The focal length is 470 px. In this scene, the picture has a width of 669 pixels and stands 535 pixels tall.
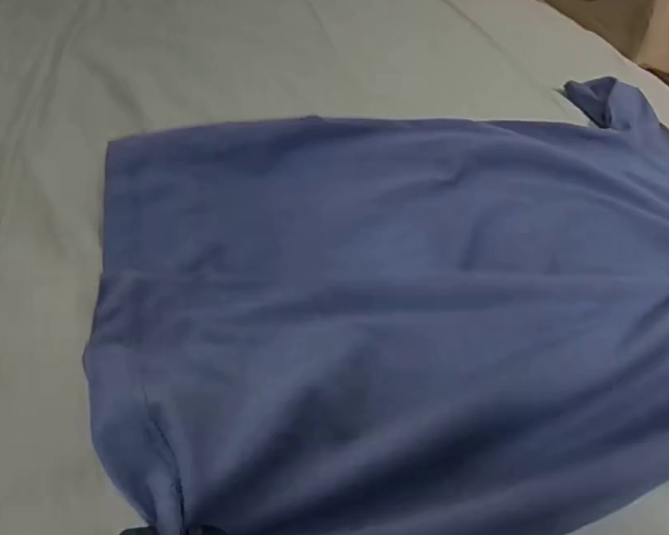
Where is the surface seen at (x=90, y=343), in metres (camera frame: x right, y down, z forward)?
(-0.110, 0.034, 0.190)

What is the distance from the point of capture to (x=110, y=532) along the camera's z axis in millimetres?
141

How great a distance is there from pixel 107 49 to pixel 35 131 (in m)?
0.155

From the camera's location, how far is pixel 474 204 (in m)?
0.288

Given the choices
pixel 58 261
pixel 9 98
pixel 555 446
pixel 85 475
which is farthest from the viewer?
pixel 9 98

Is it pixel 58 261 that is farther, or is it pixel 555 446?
pixel 58 261

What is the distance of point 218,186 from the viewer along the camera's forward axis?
267mm

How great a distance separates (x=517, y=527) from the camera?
163 mm

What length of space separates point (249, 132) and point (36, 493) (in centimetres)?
24.4

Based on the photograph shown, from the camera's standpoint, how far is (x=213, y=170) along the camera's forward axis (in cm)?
27.7

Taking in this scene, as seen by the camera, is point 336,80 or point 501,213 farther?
point 336,80

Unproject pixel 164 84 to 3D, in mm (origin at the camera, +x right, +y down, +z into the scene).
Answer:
(-130, -158, 358)

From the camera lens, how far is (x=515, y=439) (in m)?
0.185

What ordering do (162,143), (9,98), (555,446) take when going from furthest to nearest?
(9,98) → (162,143) → (555,446)

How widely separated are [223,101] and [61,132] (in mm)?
126

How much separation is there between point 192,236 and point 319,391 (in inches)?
4.50

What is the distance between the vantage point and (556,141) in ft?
1.198

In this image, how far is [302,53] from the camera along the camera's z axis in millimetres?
421

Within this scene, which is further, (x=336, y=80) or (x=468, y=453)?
(x=336, y=80)

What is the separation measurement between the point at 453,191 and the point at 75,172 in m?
0.242

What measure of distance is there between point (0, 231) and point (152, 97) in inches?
6.70

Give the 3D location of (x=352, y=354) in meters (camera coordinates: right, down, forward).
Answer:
(0.008, 0.035, 0.190)

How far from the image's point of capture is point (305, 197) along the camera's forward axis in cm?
26.9
